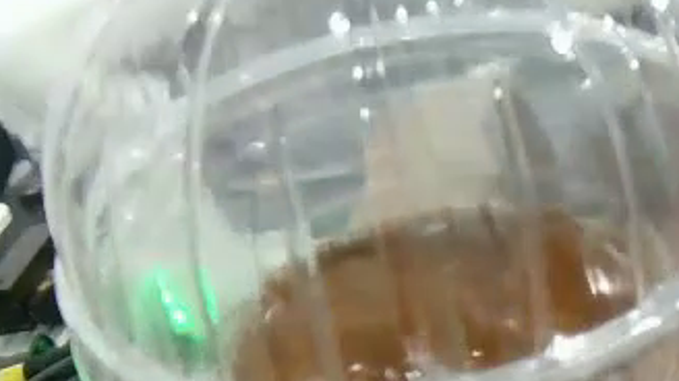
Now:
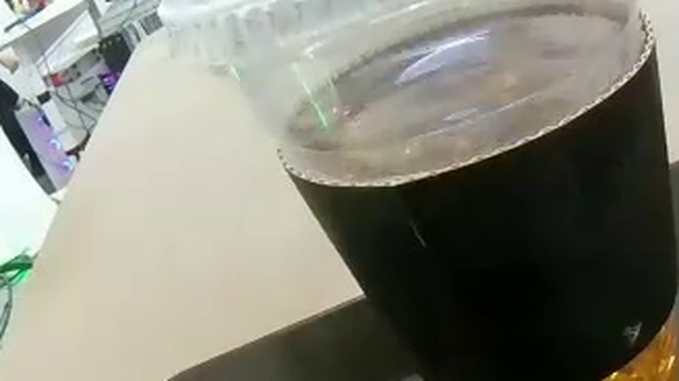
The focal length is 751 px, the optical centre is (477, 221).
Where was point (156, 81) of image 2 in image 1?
hidden
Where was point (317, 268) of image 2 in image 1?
out of view
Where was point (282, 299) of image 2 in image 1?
out of view
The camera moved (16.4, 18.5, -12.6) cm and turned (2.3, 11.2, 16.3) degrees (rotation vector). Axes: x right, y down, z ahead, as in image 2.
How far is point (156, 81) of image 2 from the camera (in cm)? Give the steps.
Same point in image 1: hidden, so can't triangulate
Depth ≈ 69.5 cm
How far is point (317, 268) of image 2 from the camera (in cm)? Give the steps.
Same point in image 1: out of view, so can't triangulate
Depth ≈ 32.7 cm
